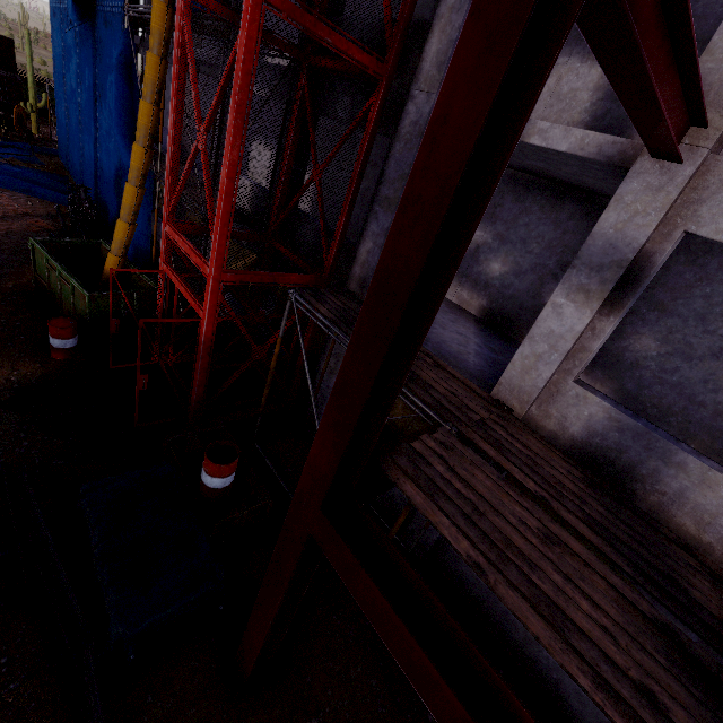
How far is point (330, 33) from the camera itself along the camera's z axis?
549 centimetres

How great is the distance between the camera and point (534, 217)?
9.05 metres

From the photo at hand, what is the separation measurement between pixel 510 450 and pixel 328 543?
273 centimetres

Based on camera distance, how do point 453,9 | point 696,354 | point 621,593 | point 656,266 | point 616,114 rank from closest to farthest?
1. point 621,593
2. point 656,266
3. point 453,9
4. point 696,354
5. point 616,114

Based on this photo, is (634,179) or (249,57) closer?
(634,179)

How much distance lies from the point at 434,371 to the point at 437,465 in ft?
7.18

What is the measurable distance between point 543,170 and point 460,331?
3725 mm

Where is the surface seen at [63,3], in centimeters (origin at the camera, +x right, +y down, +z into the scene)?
(-1455, -1748, 1767)

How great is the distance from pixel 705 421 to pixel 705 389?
0.66 meters

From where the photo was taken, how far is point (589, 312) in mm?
4855

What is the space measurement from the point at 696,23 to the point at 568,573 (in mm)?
9881

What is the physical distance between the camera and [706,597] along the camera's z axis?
3.54 meters

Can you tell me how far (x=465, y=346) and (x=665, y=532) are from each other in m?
4.65

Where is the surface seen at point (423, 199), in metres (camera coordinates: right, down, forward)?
(0.34, -0.90, 2.00)

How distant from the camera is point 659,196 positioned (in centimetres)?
422

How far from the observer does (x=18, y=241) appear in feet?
43.1

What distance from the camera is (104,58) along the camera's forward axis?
13711 mm

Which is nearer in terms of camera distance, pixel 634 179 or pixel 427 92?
pixel 634 179

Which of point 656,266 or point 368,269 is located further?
point 368,269

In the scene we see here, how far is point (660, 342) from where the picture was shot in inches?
299

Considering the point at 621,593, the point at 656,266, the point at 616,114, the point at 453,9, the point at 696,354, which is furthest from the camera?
the point at 616,114

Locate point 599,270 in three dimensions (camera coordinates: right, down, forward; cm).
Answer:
(310, -119, 472)

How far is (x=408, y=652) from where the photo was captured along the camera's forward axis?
2486 millimetres
